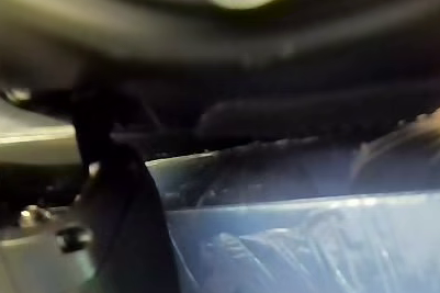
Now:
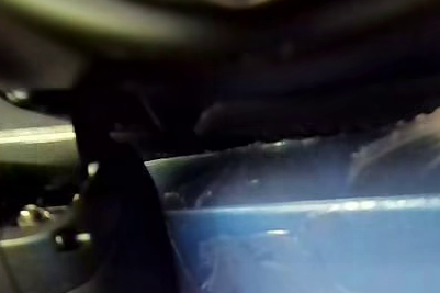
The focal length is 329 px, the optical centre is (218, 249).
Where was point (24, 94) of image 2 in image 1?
on the gripper
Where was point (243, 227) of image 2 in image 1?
moved
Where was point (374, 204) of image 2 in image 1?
moved
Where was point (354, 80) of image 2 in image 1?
on the gripper
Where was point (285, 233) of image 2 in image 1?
moved
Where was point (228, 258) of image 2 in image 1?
moved
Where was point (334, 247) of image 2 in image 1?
moved
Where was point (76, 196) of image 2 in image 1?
on the gripper
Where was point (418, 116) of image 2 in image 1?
on the gripper
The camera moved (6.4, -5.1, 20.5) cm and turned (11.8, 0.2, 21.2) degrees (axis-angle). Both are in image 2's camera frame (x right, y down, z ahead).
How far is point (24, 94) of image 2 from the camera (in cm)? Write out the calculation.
In image 1: it moves with the camera, so can't triangulate
Depth ≈ 4.8 cm
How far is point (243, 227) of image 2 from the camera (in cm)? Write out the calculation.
In image 1: it moved, so can't triangulate
Depth ≈ 6.5 cm
